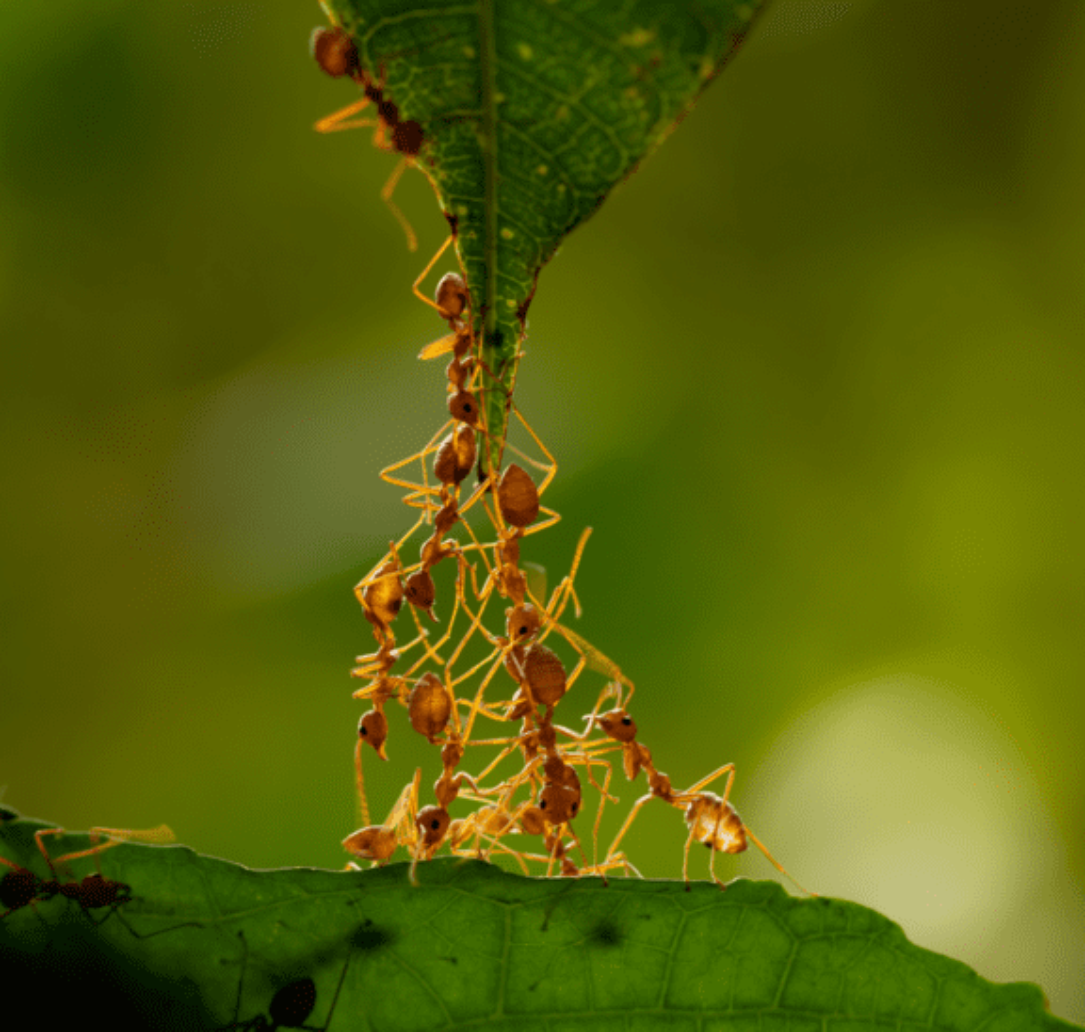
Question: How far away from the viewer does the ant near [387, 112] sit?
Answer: The ant near [387, 112] sits 6.8 cm from the camera.

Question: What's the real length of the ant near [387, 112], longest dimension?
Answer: The longest measurement of the ant near [387, 112] is around 1.1 cm.

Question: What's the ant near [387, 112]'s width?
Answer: For the ant near [387, 112], the width is 0.4 cm.

